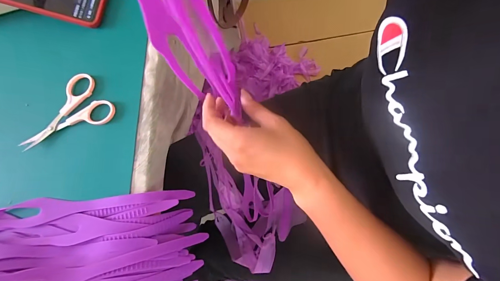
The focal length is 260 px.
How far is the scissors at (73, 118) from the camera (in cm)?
31.0
